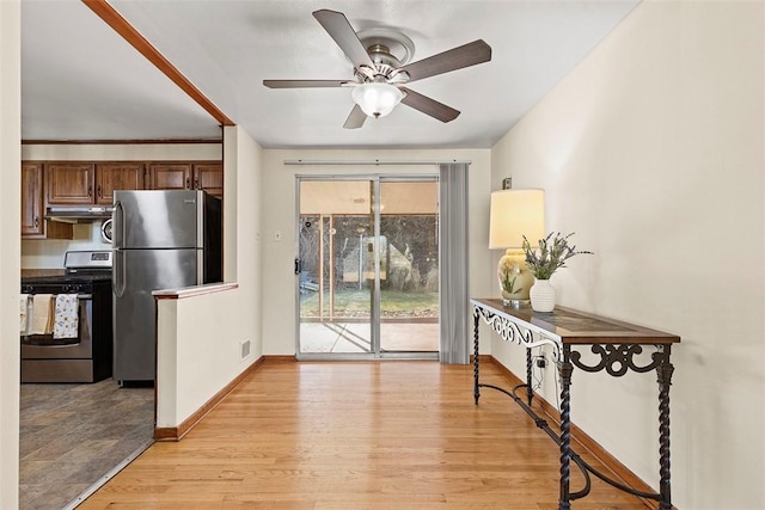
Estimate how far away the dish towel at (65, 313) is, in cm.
360.9
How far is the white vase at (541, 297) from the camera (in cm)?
235.9
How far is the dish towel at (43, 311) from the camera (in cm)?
356.4
